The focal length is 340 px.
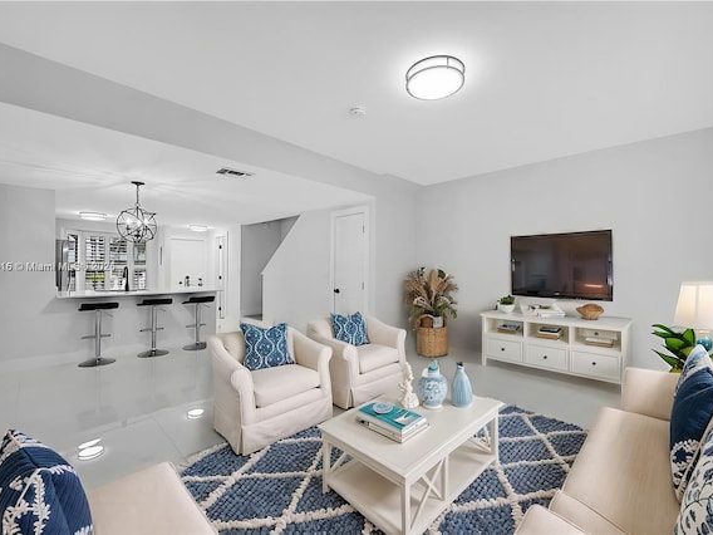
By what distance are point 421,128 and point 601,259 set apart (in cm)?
252

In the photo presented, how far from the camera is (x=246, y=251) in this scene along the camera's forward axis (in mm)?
7930

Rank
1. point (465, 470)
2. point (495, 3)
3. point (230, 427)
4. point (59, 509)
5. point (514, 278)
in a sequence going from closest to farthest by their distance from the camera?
point (59, 509) → point (495, 3) → point (465, 470) → point (230, 427) → point (514, 278)

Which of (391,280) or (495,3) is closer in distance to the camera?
(495,3)

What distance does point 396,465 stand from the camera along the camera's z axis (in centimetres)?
153

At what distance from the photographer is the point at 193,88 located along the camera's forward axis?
240 cm

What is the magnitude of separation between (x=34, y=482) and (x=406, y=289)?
177 inches

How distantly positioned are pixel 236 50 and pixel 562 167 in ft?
12.3

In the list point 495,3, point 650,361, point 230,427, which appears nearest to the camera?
point 495,3

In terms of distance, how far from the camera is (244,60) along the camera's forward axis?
2.08 metres

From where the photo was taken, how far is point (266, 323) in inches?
277

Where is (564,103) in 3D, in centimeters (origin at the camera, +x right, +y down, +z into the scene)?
(162, -128, 264)

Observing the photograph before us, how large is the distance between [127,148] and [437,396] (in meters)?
3.00

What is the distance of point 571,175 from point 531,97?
6.19 ft

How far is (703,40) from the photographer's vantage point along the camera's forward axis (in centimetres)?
194

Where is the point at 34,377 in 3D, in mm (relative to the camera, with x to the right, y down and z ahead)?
(-3679, 1256, 3870)

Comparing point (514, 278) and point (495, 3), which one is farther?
point (514, 278)

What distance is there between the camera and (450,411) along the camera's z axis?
2.05 meters

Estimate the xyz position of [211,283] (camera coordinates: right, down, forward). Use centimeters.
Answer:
(-372, 40, 868)

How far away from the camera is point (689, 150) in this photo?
326 centimetres

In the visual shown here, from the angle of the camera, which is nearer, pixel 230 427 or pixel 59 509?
pixel 59 509

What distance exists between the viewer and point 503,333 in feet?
13.6

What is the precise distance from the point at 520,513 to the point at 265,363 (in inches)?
76.6
